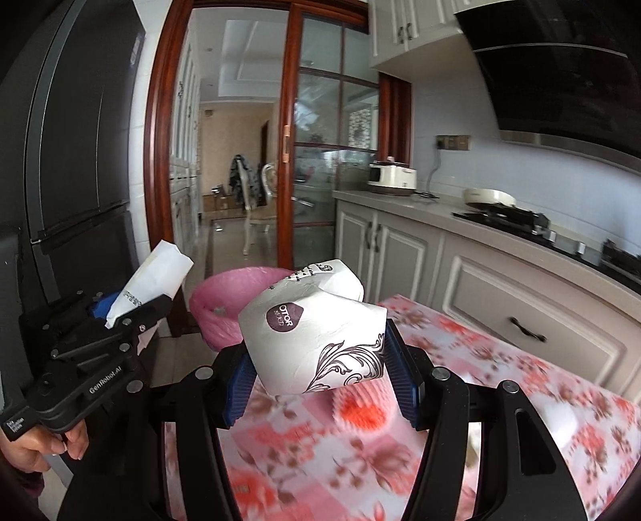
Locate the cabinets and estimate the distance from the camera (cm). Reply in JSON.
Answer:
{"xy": [461, 273], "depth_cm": 67.6}

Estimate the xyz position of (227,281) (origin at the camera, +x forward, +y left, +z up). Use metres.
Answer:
(0.553, 0.224, -0.038)

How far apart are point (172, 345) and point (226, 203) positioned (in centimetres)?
463.0

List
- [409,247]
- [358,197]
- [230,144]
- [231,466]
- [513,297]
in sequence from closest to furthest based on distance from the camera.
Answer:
[231,466] → [513,297] → [409,247] → [358,197] → [230,144]

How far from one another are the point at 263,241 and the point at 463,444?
128.92 inches

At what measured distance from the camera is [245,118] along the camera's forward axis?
4.759m

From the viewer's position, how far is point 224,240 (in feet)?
10.577

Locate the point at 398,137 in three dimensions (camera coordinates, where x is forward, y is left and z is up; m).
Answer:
(1.491, -0.521, 0.882)

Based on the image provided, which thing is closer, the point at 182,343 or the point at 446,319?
the point at 446,319

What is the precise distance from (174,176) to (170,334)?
1.090m

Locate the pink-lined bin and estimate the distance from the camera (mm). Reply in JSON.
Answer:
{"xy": [224, 297], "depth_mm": 546}

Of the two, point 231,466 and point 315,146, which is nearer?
point 231,466

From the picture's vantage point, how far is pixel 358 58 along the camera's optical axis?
4.022ft

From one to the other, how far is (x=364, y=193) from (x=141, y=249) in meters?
1.236

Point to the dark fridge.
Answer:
[80, 160]

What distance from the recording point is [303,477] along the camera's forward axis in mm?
203

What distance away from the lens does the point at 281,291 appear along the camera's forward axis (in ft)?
0.351

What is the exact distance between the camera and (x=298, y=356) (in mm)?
90

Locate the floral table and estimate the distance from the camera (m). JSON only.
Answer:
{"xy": [501, 361], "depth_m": 0.366}

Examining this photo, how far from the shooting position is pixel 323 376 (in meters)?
0.091

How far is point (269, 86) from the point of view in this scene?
3.768 meters
